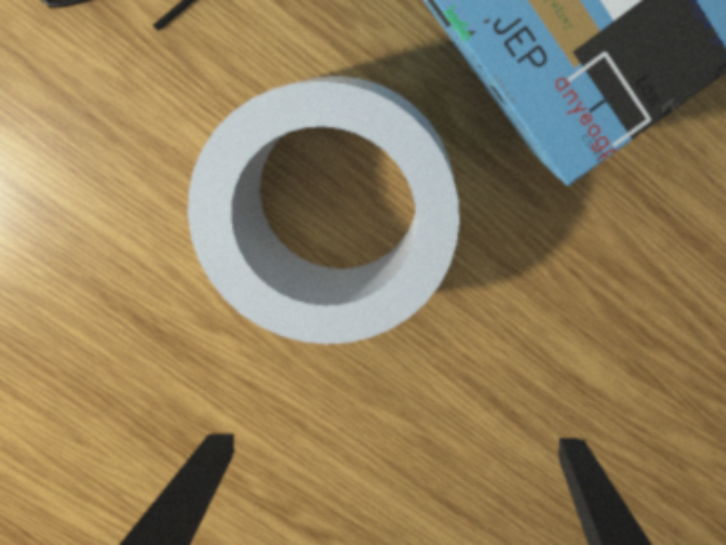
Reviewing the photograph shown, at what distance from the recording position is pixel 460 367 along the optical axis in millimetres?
342

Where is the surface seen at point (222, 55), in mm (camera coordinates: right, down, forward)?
(-64, -99, 301)

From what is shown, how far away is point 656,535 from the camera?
14.34 inches

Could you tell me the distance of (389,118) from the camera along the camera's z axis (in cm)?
25.6

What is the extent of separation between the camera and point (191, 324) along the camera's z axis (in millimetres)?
347

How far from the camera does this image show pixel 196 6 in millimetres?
295

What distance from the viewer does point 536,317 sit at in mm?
329

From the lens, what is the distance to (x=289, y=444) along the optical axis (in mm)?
365

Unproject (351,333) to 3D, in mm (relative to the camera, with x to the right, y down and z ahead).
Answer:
(-4, 25, 288)

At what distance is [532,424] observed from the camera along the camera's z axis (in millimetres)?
349

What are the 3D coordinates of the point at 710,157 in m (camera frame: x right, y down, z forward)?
(0.165, -0.054, 0.294)

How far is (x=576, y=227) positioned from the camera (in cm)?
31.1
